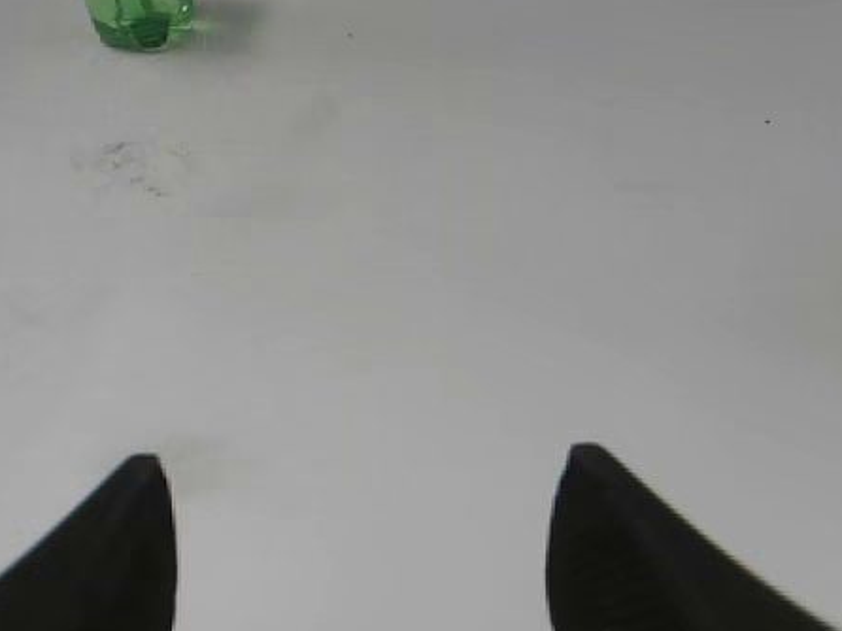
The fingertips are 21.7 centimetres off the tabletop.
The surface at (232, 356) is 0.0 centimetres above the tabletop.
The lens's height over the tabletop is 32.9 centimetres.
